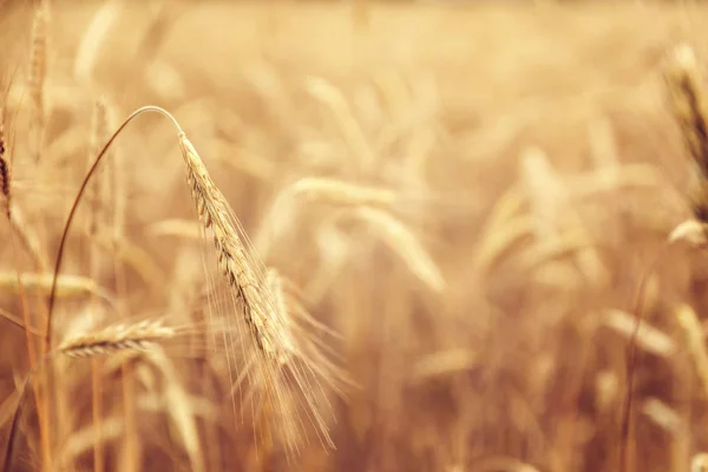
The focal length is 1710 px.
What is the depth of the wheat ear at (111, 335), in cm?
76.3
